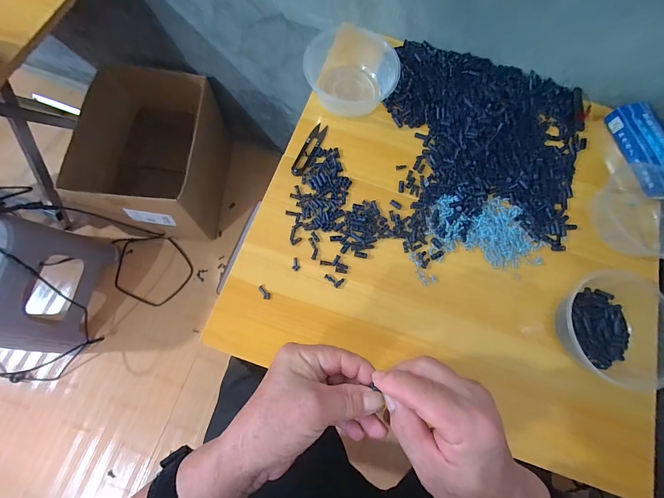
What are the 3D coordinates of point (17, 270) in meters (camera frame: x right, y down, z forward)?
(-0.656, 0.044, 0.656)

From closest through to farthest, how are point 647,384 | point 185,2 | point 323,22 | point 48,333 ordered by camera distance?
point 647,384 < point 323,22 < point 185,2 < point 48,333

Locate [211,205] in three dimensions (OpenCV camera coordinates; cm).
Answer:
(-35.0, -12.6, 91.7)

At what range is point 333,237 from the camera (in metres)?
0.453

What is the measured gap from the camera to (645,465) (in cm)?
39.5

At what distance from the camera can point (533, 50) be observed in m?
0.530

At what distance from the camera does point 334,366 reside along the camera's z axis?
0.845 ft

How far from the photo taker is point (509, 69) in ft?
1.802

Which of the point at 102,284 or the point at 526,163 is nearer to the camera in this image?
the point at 526,163

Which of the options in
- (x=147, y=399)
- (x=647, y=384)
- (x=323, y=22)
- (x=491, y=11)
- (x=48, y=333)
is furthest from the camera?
(x=147, y=399)

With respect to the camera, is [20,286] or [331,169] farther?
[20,286]

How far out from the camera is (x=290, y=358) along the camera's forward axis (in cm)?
25.1

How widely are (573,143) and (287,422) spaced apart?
1.957 feet

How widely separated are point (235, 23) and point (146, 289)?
72.9 centimetres

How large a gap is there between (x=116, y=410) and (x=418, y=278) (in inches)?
34.97

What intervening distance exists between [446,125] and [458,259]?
21.5 cm

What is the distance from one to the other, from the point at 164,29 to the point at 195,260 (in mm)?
588

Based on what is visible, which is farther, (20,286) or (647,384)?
(20,286)

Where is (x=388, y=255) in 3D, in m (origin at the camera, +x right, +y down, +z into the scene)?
(0.080, 0.009, 0.449)

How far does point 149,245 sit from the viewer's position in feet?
3.133

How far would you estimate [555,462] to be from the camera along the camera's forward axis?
40.1 centimetres

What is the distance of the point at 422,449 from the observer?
223 mm

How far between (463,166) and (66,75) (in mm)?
1270
